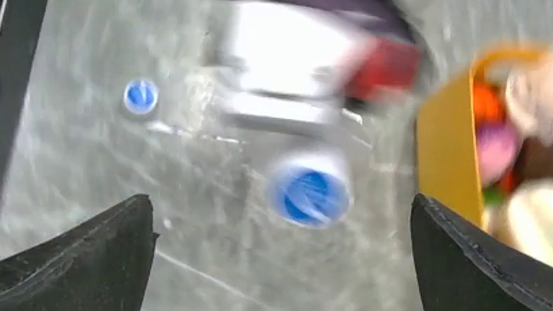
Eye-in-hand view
- how far till the fingertips are even with the blue cap at (141, 92)
(Unit: centimetres)
- Around 25.6 centimetres.
- Figure out the distance from the fingertips to the yellow tub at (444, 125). (Unit: centimetres)
- Around 39.6 centimetres.
- left or right for the blue cap at (141, 92)
- Left.
